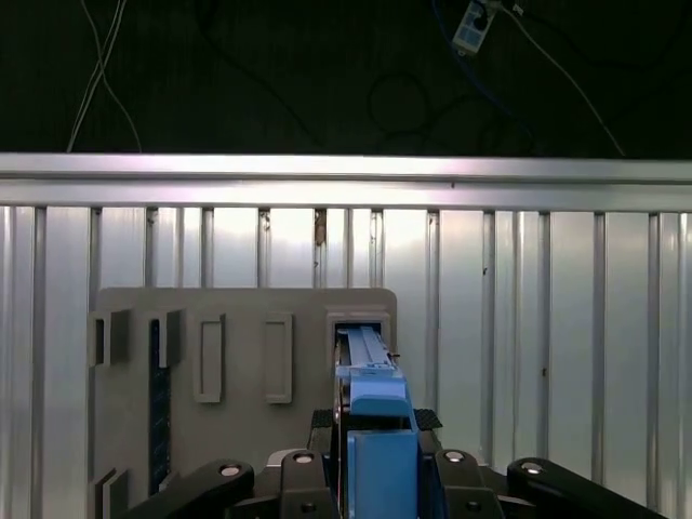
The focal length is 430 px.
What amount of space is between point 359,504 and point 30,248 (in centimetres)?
30.0

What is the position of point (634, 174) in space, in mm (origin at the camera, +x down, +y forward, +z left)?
(-64, 303, -207)

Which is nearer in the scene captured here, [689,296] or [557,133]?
[689,296]

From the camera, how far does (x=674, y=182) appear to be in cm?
30.4

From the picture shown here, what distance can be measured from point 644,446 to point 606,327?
8.9 centimetres

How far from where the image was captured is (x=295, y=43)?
1.138m

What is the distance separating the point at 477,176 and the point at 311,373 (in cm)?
18.0

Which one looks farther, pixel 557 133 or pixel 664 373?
pixel 557 133

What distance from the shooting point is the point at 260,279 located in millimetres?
306

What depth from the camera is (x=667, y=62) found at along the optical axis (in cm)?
114.2

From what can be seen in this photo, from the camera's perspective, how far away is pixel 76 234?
11.93 inches

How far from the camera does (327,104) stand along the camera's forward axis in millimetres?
1139

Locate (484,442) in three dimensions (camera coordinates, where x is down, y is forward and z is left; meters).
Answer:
(0.127, 0.304, -0.101)

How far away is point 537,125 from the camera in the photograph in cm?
113.9

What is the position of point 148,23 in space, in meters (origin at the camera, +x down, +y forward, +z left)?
(-0.649, 1.143, 0.524)

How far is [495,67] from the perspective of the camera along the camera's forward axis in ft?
3.720

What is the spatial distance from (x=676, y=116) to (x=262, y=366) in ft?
4.471

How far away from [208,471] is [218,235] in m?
0.220

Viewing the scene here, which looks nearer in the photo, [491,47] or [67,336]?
[67,336]

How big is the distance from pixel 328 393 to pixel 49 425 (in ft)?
0.656

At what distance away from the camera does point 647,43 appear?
1.139 meters
